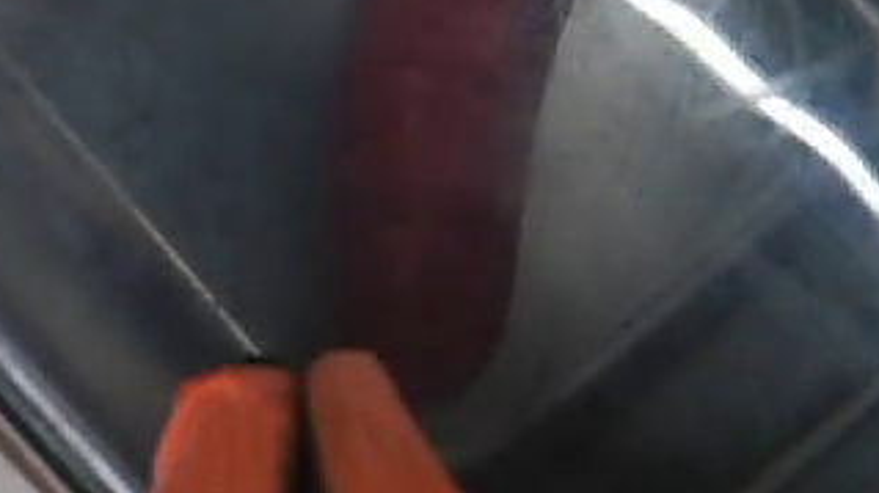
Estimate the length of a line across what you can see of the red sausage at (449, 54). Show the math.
True span ≈ 2.8 cm
Endpoints: (347, 26), (543, 81)
Span in the image = √((543 - 347)² + (81 - 26)²) = 204 px
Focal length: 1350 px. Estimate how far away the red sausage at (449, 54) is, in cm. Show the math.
Distance = focal length · true span / span in the image = 1350 · 2.8 / 204 = 18.5 cm
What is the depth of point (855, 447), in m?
0.19
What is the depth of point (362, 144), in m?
0.18
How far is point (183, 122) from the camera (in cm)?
19.4
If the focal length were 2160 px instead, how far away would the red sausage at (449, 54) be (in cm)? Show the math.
Distance = focal length · true span / span in the image = 2160 · 2.8 / 204 = 29.6 cm
